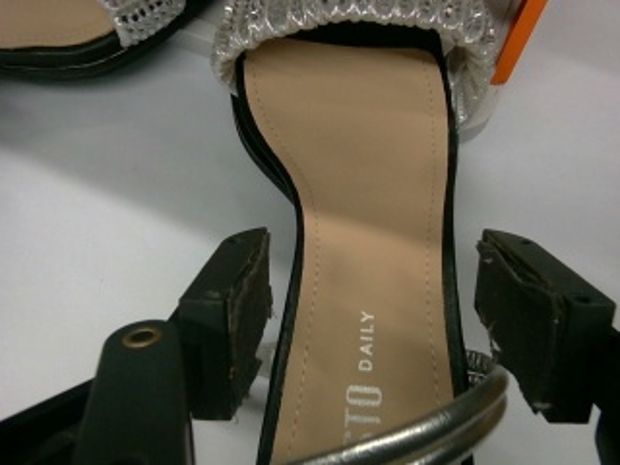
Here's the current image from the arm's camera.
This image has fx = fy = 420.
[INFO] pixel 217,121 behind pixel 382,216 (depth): 5.3 cm
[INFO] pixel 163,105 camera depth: 19.2 cm
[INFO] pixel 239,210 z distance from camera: 17.6 cm
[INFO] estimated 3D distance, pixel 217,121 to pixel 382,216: 9.4 cm
